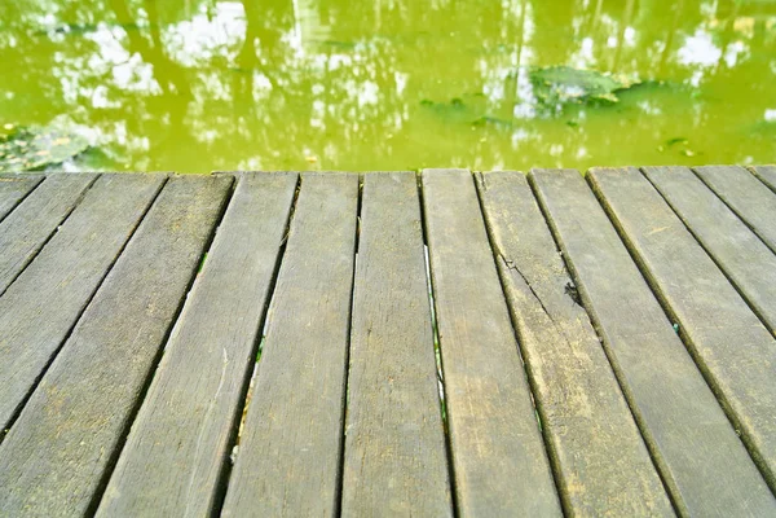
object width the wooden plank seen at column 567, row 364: 0.12 meters
